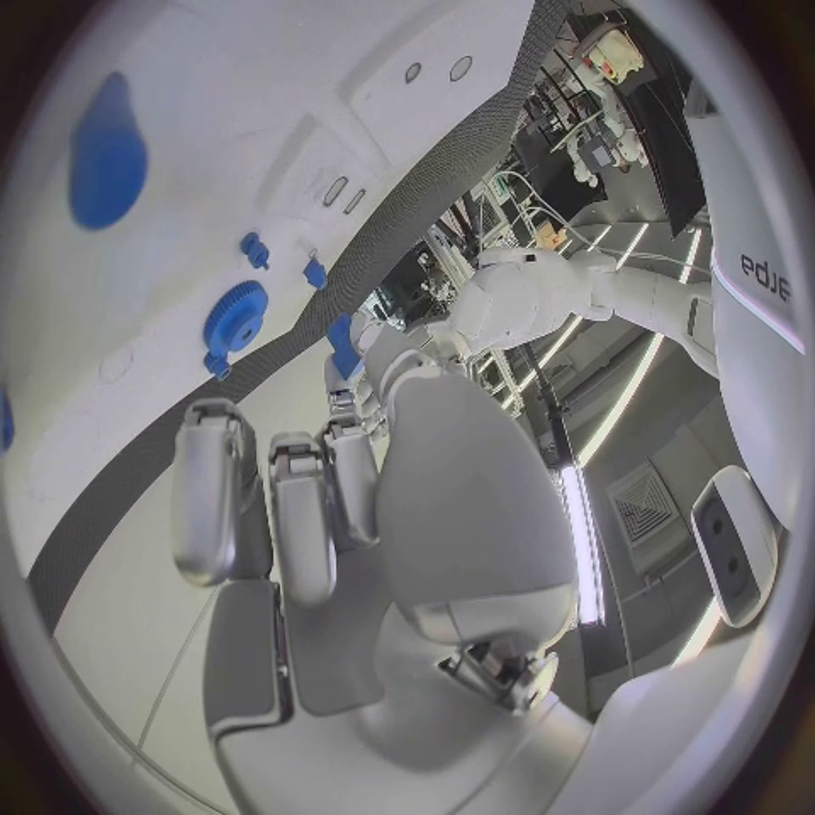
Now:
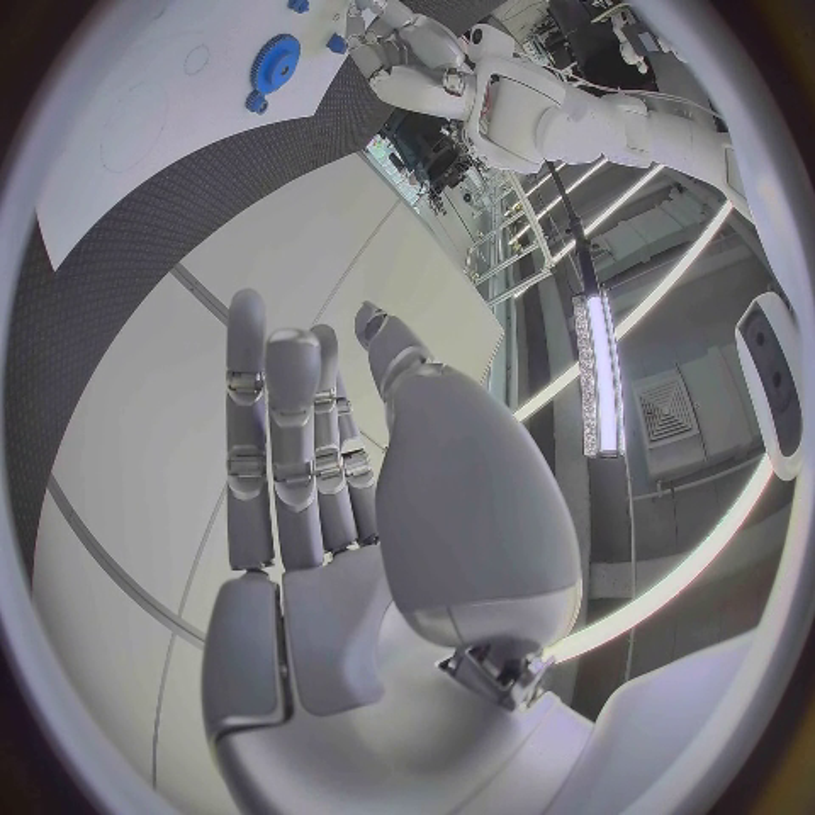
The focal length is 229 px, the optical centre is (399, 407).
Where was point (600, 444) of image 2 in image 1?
[580, 615]
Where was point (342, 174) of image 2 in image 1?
hidden
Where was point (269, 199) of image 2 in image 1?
hidden
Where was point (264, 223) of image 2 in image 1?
hidden
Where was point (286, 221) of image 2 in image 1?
hidden
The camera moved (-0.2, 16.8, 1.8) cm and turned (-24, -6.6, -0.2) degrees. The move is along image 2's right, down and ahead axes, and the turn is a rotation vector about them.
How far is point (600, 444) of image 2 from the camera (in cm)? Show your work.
Same point in image 1: (580, 615)
Lens distortion: too large to triangulate
Depth: about 43.7 cm
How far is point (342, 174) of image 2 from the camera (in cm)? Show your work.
Same point in image 1: hidden, so can't triangulate
Depth: about 93.5 cm
